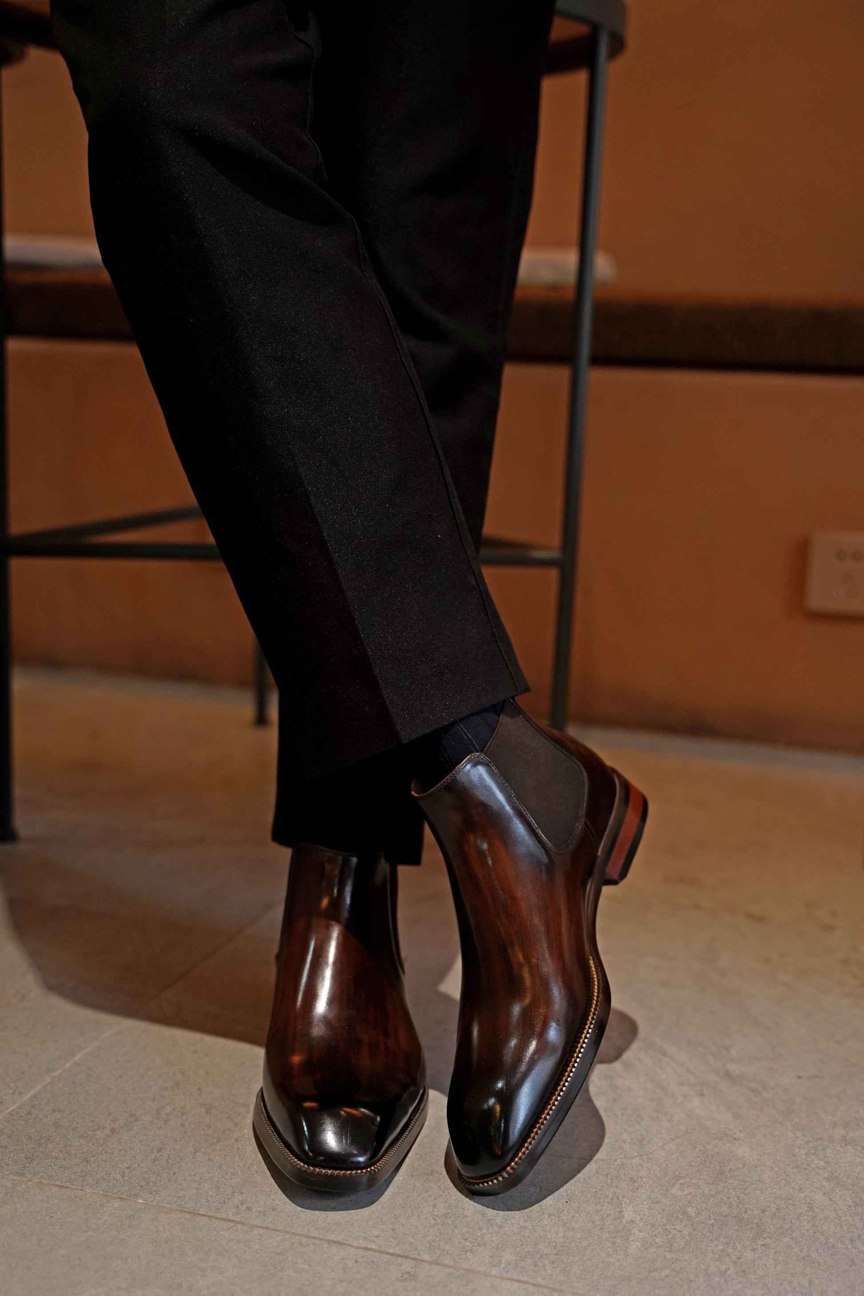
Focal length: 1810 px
I need to know: is the thin metal rod located at (578, 375) over 70cm from the camera? Yes or no?
Answer:
Yes.
Does the gap between the lens and the boot sole located at (599, 1007) exceed 140cm? Yes or no?
Answer:
No.
Can you tell how far the dark navy sock located at (453, 744) is from the camera (cm)? Just the number.
Answer:
103.7
What's the camera depth reading for the polished leather boot located at (529, 933) (cm)? Just the number.
Answer:
104.3
Depth reading at the boot heel located at (626, 831) (cm)? Just the number.
Answer:
114.9
Range to the spot at (467, 126) (cm)? Just the number.
Answer:
112.6
